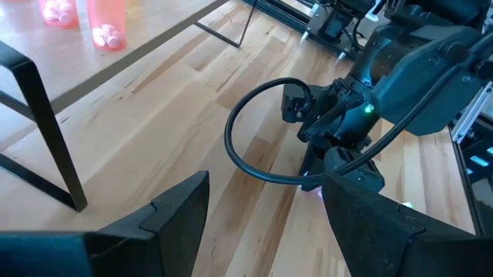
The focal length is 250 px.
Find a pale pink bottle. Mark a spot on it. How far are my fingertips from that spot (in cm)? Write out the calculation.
Where the fingertips would meet: pixel (271, 184), depth ≈ 11.0 cm
Pale pink bottle: pixel (112, 35), depth ≈ 18.2 cm
Forward = object depth - fingertip depth = 18.2 - 11.0 = 7.2 cm
Right of the fingertips ≈ -11.0 cm
Down from the fingertips ≈ -9.7 cm
Total distance = sqrt(forward^2 + right^2 + down^2) = sqrt(7.2^2 + (-11.0)^2 + (-9.7)^2) = 16.3 cm
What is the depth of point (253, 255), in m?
0.28
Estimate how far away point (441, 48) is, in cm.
18.3
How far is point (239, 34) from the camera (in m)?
0.54
